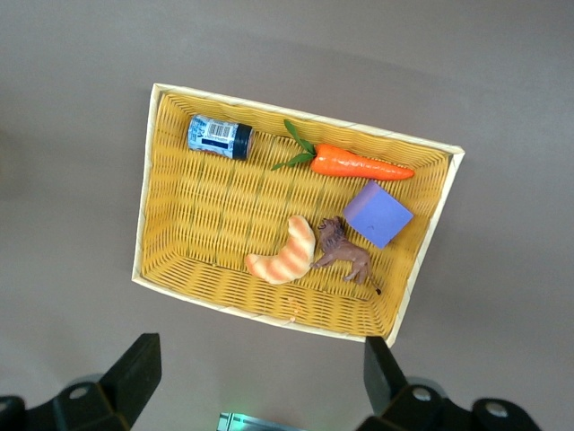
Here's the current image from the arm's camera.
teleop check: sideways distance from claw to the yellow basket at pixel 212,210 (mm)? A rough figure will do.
101 left
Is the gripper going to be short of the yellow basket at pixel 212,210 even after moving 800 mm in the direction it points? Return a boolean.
False
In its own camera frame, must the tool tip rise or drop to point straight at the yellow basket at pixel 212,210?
up
